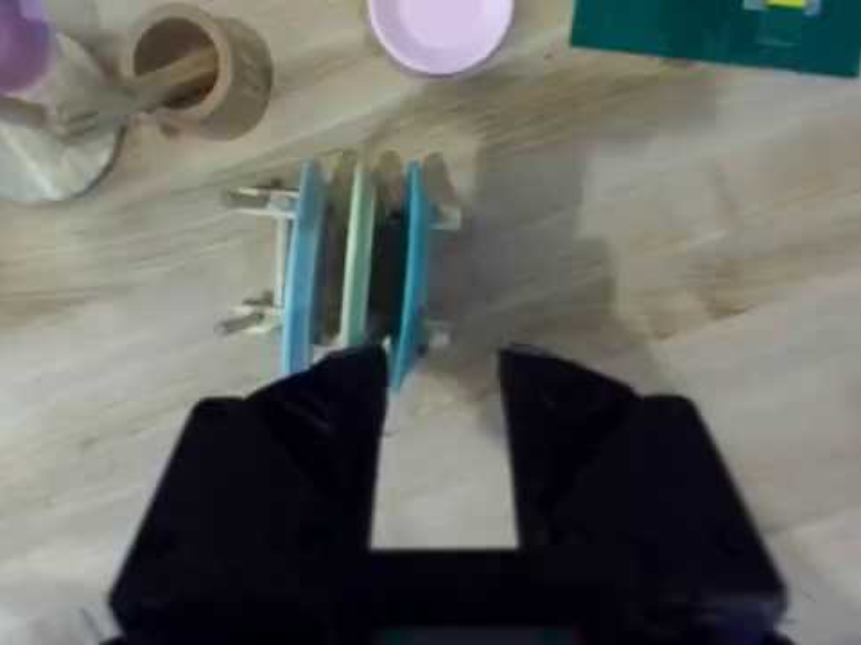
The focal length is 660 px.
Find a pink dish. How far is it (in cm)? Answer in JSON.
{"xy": [442, 29], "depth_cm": 36.5}
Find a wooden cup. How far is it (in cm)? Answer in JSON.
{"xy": [200, 67], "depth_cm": 33.7}
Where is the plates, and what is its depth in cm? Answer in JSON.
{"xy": [354, 269], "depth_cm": 27.6}
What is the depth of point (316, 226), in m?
0.282
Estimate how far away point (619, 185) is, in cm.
37.8
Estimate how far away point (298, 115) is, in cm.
38.3
